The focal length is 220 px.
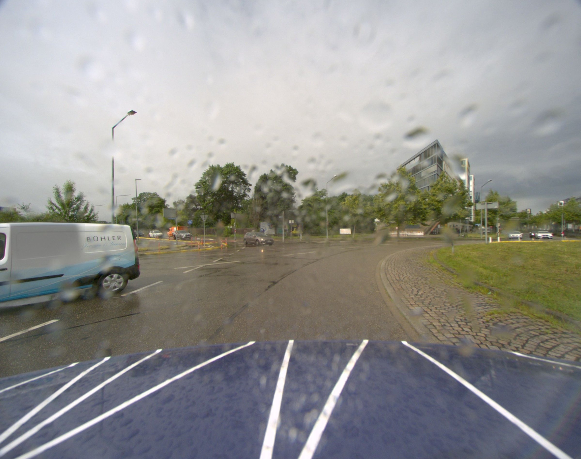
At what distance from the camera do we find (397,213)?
3771cm

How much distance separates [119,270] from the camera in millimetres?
5607

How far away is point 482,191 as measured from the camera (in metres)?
39.7

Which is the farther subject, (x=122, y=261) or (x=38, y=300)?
(x=122, y=261)

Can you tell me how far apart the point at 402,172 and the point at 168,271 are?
4092 centimetres

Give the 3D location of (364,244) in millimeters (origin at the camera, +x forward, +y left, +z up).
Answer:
(22769, -7703, -1557)

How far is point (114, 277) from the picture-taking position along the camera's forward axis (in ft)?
18.1

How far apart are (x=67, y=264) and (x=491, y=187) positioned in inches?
3466

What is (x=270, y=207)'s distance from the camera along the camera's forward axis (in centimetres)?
5150

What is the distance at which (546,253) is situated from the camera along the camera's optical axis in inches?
415

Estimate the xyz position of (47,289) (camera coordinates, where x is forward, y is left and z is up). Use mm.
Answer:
(4677, 5136, -1261)

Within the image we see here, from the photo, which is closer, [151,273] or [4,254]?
[4,254]

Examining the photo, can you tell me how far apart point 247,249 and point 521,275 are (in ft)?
56.2

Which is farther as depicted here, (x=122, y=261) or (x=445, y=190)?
(x=445, y=190)

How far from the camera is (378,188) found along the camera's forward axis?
144ft

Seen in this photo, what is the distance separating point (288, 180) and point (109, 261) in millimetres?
41782

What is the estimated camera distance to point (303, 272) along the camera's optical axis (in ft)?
27.5

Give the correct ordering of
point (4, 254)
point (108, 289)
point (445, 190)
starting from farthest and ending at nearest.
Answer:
point (445, 190)
point (108, 289)
point (4, 254)

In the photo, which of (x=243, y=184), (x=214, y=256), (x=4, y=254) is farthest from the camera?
(x=243, y=184)

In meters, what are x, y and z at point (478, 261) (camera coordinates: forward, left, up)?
(8.75, -7.52, -1.29)

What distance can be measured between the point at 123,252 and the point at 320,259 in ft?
28.7

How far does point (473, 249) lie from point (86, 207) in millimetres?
31720

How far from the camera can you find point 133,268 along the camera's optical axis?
5.90 meters
